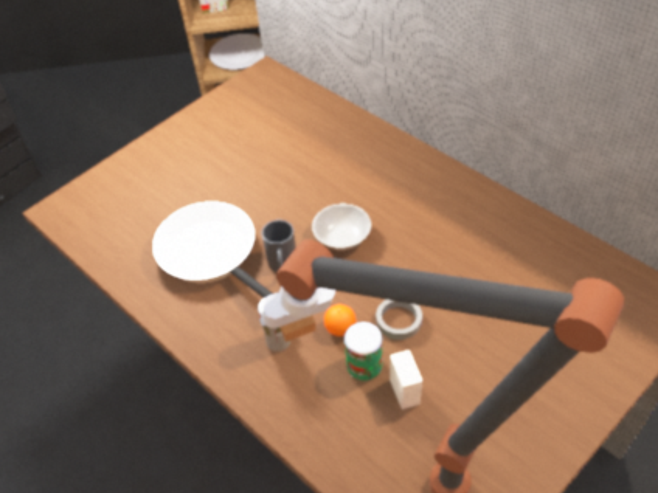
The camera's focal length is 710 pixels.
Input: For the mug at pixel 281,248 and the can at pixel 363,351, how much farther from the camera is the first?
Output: Approx. 0.7 ft.
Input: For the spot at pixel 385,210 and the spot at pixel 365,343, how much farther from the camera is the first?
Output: Approx. 1.2 ft.
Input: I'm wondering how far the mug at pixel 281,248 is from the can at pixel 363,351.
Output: Approx. 1.1 ft.
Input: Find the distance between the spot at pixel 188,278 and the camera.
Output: Approx. 5.2 ft.
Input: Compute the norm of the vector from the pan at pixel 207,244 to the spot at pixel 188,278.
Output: Approx. 0.5 ft.
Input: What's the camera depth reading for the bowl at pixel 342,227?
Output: Approx. 5.6 ft.
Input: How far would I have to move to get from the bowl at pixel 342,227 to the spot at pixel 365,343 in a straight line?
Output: Approx. 1.4 ft.
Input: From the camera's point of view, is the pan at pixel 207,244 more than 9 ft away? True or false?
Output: False.
